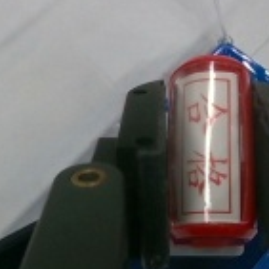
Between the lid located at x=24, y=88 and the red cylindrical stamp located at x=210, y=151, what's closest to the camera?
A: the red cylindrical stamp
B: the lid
A
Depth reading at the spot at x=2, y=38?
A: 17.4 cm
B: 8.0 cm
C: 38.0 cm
A
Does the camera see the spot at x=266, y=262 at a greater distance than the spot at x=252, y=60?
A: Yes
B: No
B
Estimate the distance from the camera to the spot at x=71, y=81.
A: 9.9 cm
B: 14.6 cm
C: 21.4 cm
C
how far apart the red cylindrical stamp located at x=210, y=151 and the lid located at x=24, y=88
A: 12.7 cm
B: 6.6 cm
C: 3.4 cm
A
